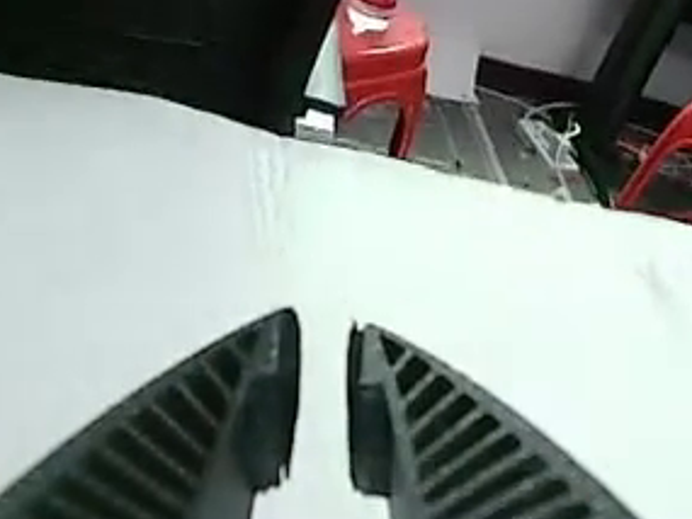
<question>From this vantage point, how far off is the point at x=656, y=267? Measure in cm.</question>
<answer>52.7 cm</answer>
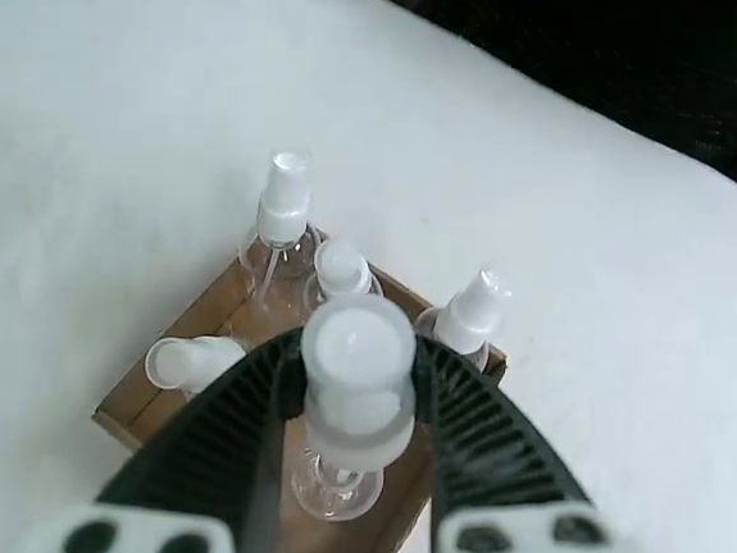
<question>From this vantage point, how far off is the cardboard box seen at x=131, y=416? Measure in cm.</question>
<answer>31.7 cm</answer>
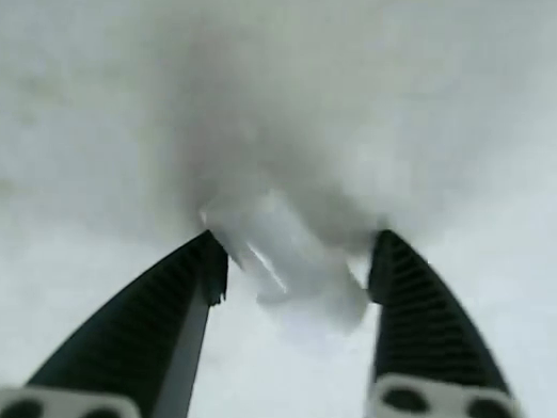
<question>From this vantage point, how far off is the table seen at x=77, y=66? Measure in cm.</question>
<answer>10.5 cm</answer>
